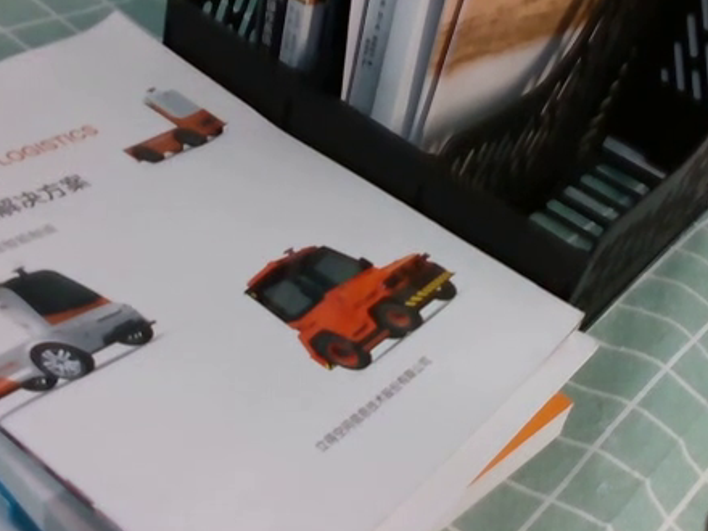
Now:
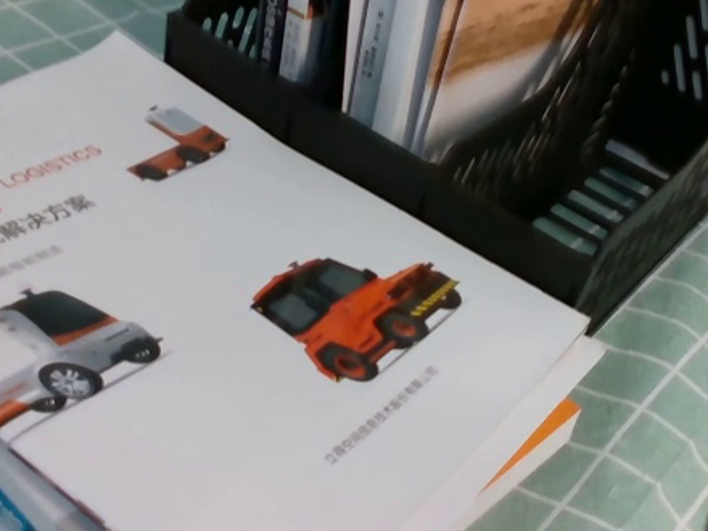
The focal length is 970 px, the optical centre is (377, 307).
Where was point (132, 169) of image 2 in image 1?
[129, 151]
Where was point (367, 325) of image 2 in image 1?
[361, 314]
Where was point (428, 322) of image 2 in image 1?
[423, 313]
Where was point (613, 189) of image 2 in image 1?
[610, 186]
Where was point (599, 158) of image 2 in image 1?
[596, 155]
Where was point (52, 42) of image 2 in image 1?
[49, 21]
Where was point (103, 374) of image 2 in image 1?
[95, 355]
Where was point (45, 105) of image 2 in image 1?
[42, 83]
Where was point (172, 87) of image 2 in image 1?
[171, 70]
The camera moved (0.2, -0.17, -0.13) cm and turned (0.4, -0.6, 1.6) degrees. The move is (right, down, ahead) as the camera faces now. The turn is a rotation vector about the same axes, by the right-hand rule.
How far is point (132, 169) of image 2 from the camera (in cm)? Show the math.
In image 1: (129, 151)
Lens distortion: small
Corrected for the turn = (129, 151) rotated by (-0.4, 0.6, -1.6) degrees = (136, 165)
Disparity in x = 136 − 132 = 4 px, too small to triangulate
Depth ≈ 45.7 cm
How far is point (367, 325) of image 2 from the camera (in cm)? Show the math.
In image 1: (361, 314)
Lens distortion: small
Corrected for the turn = (361, 314) rotated by (-0.4, 0.6, -1.6) degrees = (371, 321)
Disparity in x = 371 − 367 = 4 px, too small to triangulate
Depth ≈ 40.3 cm
